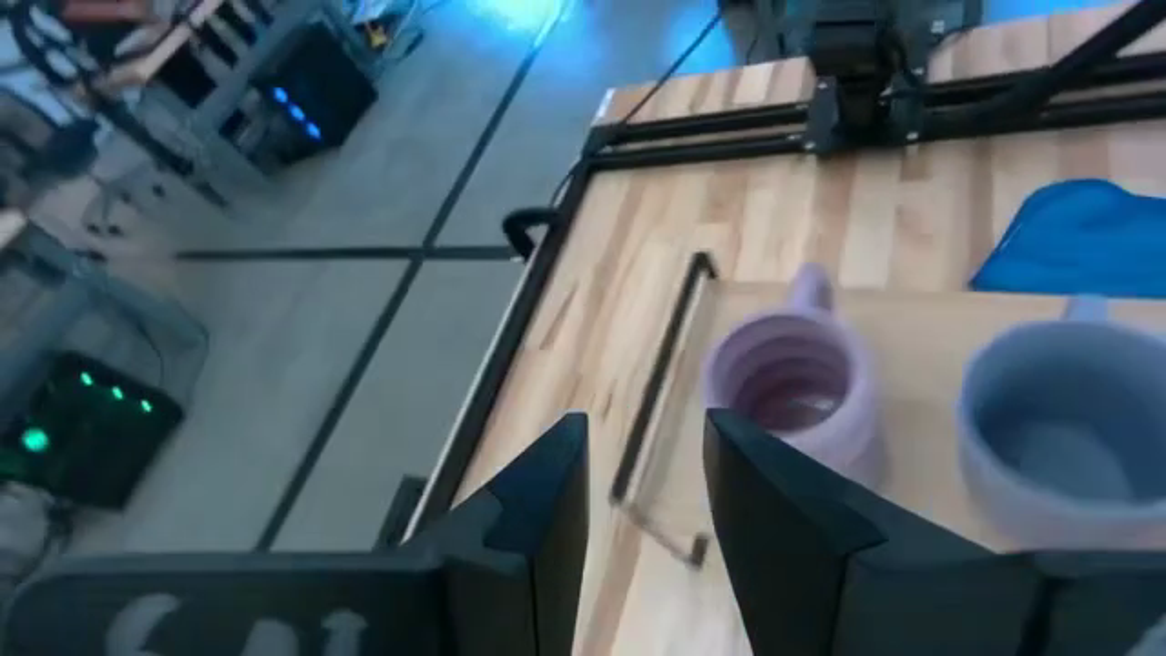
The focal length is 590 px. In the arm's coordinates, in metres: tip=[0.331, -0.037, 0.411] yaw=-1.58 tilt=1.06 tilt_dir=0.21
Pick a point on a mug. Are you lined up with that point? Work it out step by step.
Mug: pixel (787, 374)
Spot straight below the gripper: below the picture
Error right in the picture ~ 0.031 m
Error up in the picture ~ 0.159 m
Picture right, in the arm's axes = (cos(yaw), sin(yaw)) = (cos(-1.58), sin(-1.58)) = (-0.009, -1.000)
Picture up, in the arm's axes = (-sin(yaw), cos(yaw)) = (1.000, -0.009)
Move = error right * picture right + error up * picture up = 0.031 * (-0.009, -1.000) + 0.159 * (1.000, -0.009) = (0.159, -0.032) m
New position = tip + move = (0.331, -0.037) + (0.159, -0.032) = (0.490, -0.069) m
Length of the move = sqrt(0.159**2 + (-0.032)**2) = 0.162 m
Lined up (within 0.02 m)? 0.162 >= 0.02, so no
